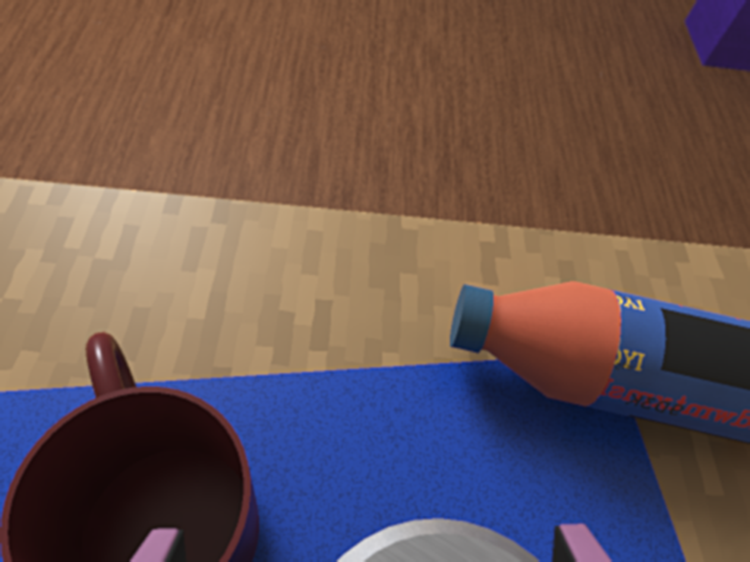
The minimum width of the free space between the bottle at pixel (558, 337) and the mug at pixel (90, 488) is 103 mm.
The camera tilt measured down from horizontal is 57°.
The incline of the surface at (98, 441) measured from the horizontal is 89°.
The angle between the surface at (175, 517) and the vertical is 90°.
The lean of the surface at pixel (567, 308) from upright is 65°.
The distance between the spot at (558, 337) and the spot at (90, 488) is 198 mm.
